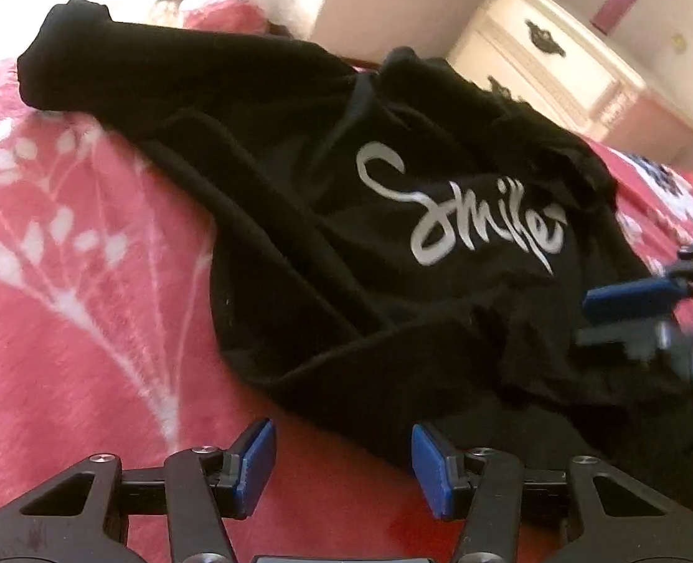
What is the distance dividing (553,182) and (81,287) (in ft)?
1.057

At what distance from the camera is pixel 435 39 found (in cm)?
131.7

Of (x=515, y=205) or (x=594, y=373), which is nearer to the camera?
(x=594, y=373)

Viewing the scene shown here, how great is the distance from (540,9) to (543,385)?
1.030 m

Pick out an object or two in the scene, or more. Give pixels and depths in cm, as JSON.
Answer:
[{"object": "cream dresser", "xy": [548, 55], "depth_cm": 90.5}, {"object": "black T-shirt", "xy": [342, 210], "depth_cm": 24.4}, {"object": "pink floral blanket", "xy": [0, 284], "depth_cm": 14.8}]

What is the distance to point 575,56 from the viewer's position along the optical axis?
84.2 cm

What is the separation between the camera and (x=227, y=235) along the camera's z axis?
20.2 cm

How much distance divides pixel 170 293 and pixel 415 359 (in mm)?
108

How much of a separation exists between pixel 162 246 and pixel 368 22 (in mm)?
1292

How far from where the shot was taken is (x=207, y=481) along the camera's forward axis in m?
0.087

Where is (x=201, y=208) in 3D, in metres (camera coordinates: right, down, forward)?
(-0.068, -0.035, 0.209)

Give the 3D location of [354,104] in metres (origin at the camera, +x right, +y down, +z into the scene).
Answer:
(0.005, -0.109, 0.272)

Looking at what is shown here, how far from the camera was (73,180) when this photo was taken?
0.619ft

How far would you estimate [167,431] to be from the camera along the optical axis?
5.99 inches

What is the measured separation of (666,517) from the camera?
60mm

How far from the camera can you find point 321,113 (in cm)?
27.0

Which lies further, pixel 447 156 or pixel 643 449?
pixel 447 156

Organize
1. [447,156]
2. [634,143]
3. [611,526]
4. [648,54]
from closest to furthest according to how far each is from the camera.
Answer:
1. [611,526]
2. [447,156]
3. [634,143]
4. [648,54]
